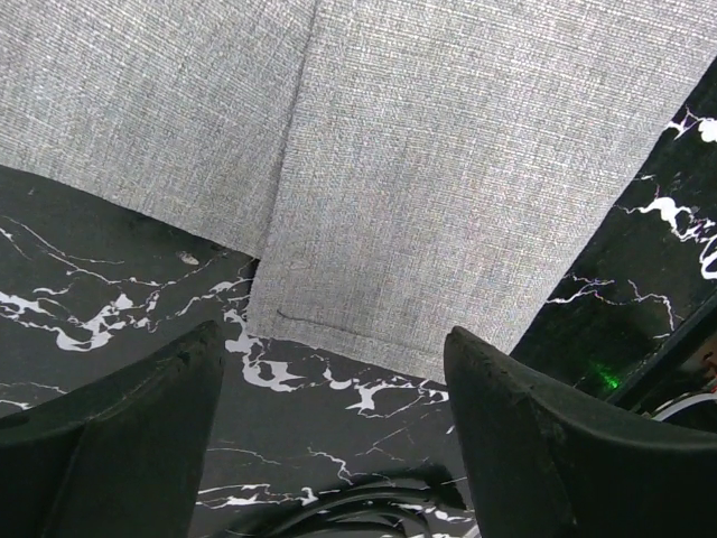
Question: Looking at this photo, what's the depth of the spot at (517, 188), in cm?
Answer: ~17.9 centimeters

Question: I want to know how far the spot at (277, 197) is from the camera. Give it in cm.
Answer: ~15.4 centimeters

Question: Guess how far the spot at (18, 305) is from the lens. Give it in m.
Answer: ~0.148 meters

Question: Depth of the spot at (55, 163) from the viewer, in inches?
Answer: ~5.1 inches

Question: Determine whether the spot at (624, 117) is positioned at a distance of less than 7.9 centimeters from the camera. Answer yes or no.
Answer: no

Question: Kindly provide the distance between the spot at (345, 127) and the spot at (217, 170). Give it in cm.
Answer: ~4.1 centimeters

